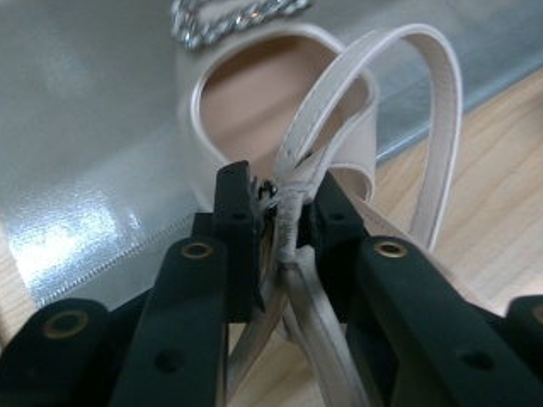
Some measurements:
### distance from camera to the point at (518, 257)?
approx. 18.8 cm

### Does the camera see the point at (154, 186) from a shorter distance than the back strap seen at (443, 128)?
nope

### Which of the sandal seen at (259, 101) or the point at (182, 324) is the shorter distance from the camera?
the point at (182, 324)

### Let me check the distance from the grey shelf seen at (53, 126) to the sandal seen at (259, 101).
approx. 11.7 cm

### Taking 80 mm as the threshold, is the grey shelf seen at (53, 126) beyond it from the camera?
yep

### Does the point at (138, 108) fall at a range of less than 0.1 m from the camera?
nope

